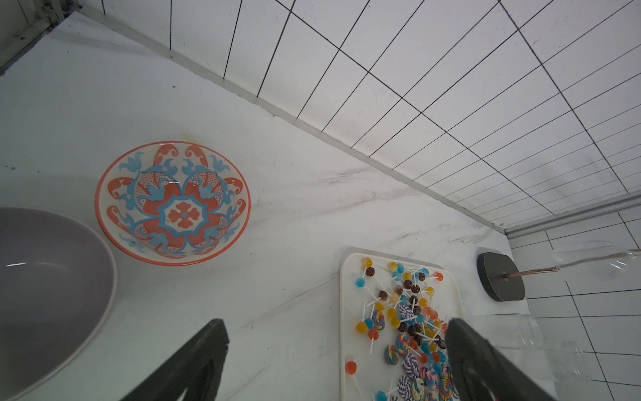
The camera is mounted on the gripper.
Is the patterned bowl at [172, 204] located at the right of the gripper, in this picture? Format: JSON
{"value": false}

The patterned bowl at [172, 204]: still ahead of the fingertips after they advance 0.3m in the direction they face? Format: JSON
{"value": false}

